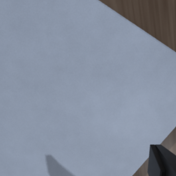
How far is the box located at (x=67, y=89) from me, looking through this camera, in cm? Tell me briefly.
The distance from the camera to the box located at (x=67, y=89) is 15.5 centimeters.
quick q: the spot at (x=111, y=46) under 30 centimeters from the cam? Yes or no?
yes
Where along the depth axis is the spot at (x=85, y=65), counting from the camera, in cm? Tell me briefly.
The depth of the spot at (x=85, y=65) is 14.8 centimeters.
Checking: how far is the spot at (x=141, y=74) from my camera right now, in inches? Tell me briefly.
Relative to the camera, the spot at (x=141, y=74) sits at a depth of 5.9 inches.
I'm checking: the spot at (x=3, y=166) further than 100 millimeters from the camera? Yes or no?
yes
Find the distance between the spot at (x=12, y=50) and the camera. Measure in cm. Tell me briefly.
Relative to the camera, the spot at (x=12, y=50) sits at a depth of 14.3 centimeters.
